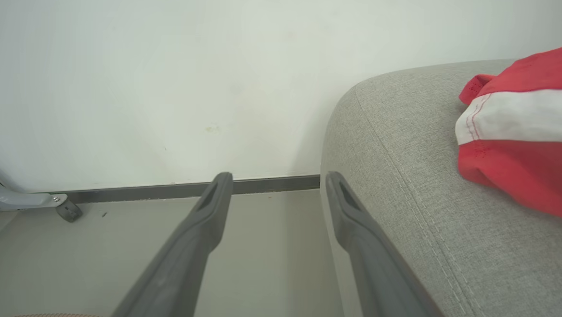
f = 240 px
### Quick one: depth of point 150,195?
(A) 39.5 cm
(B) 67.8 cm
B

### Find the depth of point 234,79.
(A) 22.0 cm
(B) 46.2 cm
B

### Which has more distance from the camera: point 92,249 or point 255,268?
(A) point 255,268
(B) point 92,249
B

